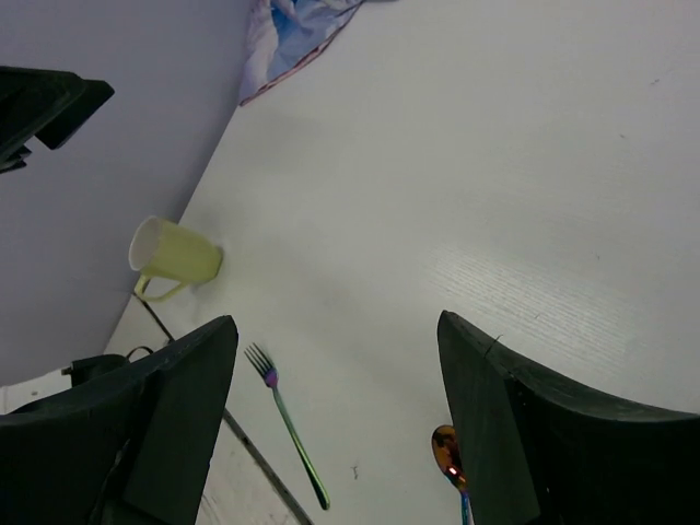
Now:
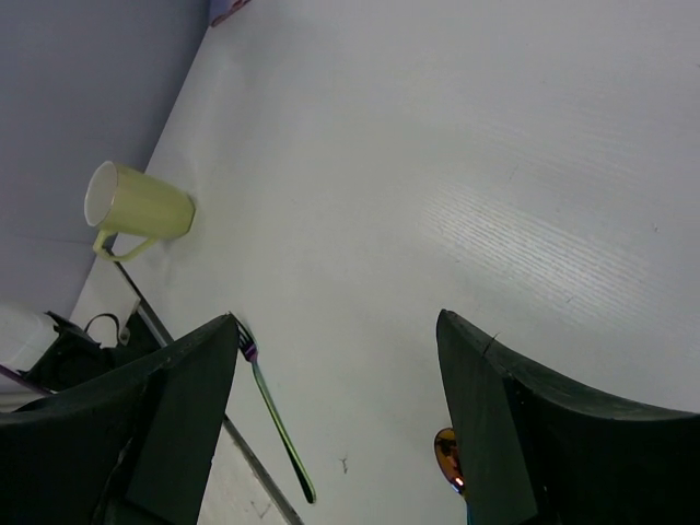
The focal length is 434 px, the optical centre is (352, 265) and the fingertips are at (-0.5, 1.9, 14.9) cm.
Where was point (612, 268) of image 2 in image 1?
[567, 288]
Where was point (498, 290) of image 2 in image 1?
[480, 311]
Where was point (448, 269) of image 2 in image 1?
[440, 297]
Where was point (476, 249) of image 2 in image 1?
[462, 280]
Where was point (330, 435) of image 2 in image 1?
[343, 448]
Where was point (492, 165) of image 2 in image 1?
[472, 213]
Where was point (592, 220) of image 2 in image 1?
[550, 252]
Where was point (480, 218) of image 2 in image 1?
[465, 254]
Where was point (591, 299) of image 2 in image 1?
[553, 314]
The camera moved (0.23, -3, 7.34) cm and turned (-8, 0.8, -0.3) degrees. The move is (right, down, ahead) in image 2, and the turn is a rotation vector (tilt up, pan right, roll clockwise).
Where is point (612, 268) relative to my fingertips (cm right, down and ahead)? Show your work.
Same point in image 1: (567, 288)
Lens distortion: small
Without the rotation = (567, 288) rotated by (8, -0.8, 0.3) degrees = (560, 228)
Shift in x = 560 − 612 = -52 px
Pixels from centre = 560 − 352 = 208 px
Depth = (focal length × move right − pixels from centre × move ahead) / shift = (434 × 0.23 − 208 × 7.34) / (-52) = (99.82 − 1526.72) / (-52) = -1426.9 / (-52) = 27.4 cm
Right of the camera ≈ 16.6 cm
Down from the camera ≈ 0.1 cm
From the fingertips = (right, down, depth) − fingertips = (16.6, 0.1, 27.4) − (-0.5, 1.9, 14.9) = (17.1, -1.8, 12.5) cm
Between the fingers? no
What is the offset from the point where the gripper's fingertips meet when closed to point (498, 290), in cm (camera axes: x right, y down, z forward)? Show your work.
Same point in image 1: (480, 311)
Lens distortion: small
Without the rotation = (480, 311) rotated by (8, -0.8, 0.3) degrees = (473, 251)
Shift in y = 251 − 290 = -39 px
Pixels from centre = 251 − 265 = -14 px
Depth = (focal length × move down − pixels from centre × move ahead) / shift = (434 × (-3) − (-14) × 7.34) / (-39) = (-1302 − (-102.76)) / (-39) = -1199.24 / (-39) = 30.7 cm
Right of the camera = (x − centre x) × depth / focal length = (498 − 352) × 30.7 / 434 = 10.3 cm
Down from the camera = (y − centre y) × depth / focal length = (290 − 265) × 30.7 / 434 = 1.8 cm
From the fingertips = (right, down, depth) − fingertips = (10.3, 1.8, 30.7) − (-0.5, 1.9, 14.9) = (10.8, -0.1, 15.8) cm
Between the fingers? no
